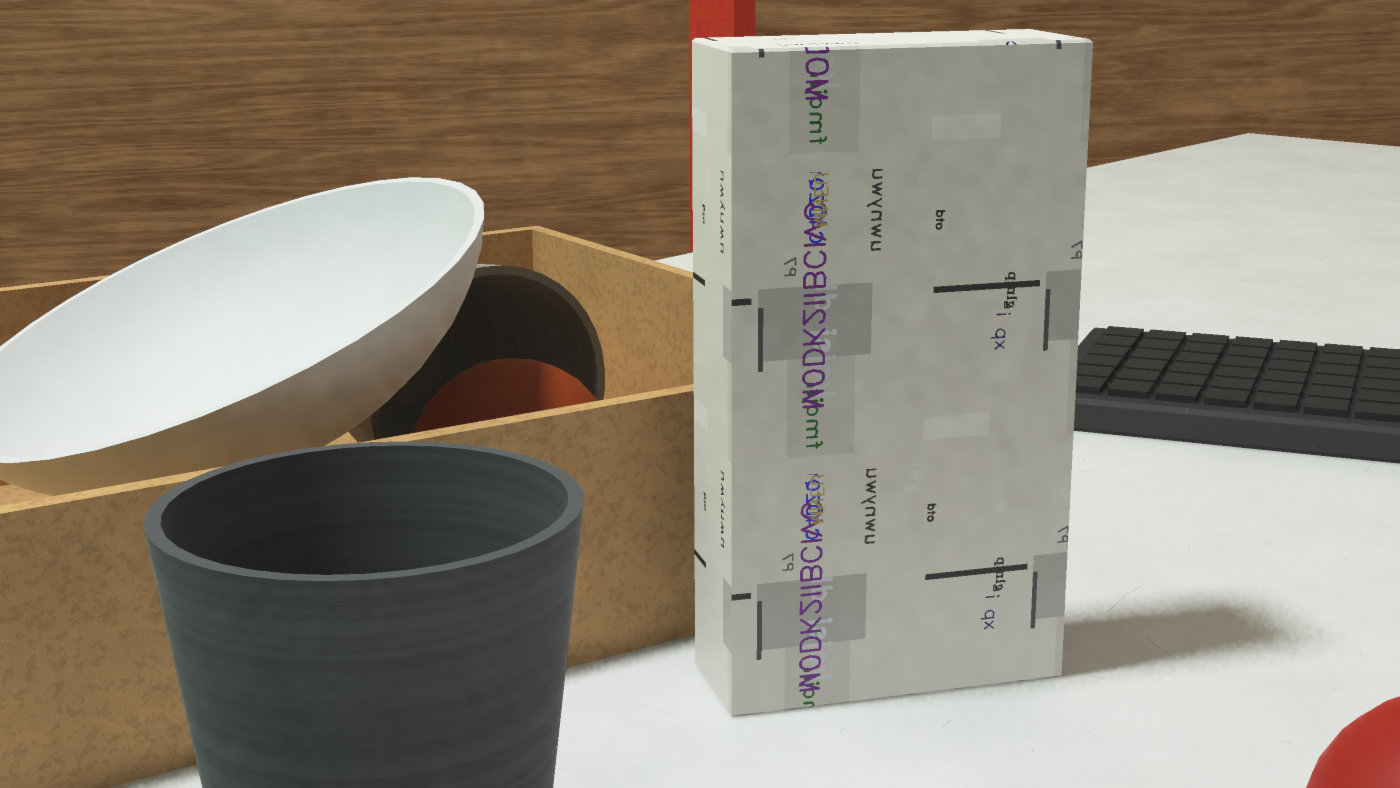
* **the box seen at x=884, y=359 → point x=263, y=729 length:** 20.9cm
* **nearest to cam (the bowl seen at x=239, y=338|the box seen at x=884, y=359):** The box
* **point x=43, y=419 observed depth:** 59.5cm
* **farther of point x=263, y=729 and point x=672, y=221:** Point x=672, y=221
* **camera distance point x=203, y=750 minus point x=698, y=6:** -171.8cm
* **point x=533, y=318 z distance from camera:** 67.6cm
